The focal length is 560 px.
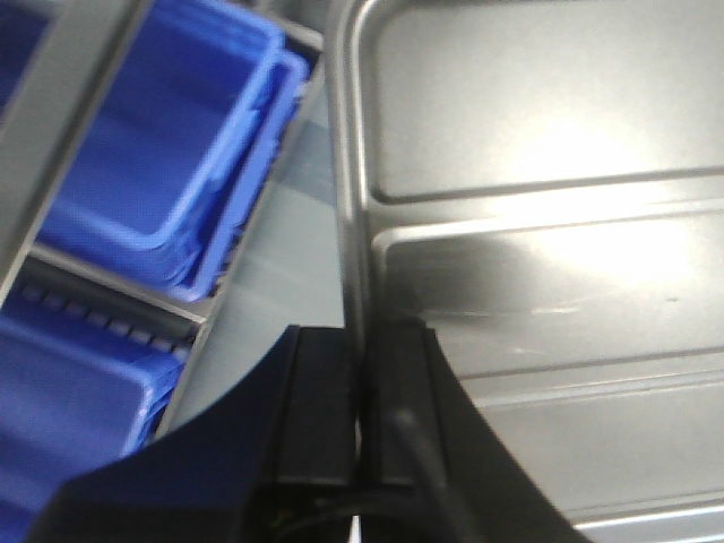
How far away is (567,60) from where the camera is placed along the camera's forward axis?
11.5cm

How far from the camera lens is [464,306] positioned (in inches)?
4.86

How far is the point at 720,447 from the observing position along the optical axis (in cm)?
14.5

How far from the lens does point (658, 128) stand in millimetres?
119

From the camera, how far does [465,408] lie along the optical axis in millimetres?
79

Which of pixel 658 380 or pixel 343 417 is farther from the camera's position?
pixel 658 380

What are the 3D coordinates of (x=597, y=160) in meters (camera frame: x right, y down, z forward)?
(0.052, -0.018, 0.119)

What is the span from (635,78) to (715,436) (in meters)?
0.092

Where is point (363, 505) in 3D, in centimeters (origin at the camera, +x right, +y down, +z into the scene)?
(0.2, 3.3, 7.1)

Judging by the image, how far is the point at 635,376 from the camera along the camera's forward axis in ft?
0.433

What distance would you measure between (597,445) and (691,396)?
2.5 cm

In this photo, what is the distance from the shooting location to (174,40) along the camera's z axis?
784mm

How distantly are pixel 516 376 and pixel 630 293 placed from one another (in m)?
0.032

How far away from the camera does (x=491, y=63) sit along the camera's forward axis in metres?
0.114

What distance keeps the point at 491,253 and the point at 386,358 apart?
0.131 feet

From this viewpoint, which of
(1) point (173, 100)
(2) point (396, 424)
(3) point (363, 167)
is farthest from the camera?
(1) point (173, 100)

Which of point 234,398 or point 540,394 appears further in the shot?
point 540,394

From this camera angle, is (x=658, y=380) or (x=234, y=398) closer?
(x=234, y=398)

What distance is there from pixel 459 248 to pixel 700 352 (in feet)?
0.218

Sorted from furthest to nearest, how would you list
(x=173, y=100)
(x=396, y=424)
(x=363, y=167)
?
(x=173, y=100), (x=363, y=167), (x=396, y=424)

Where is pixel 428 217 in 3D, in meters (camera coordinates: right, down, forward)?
(0.016, -0.006, 0.115)

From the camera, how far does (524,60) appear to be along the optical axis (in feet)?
0.376

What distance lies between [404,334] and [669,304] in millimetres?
70
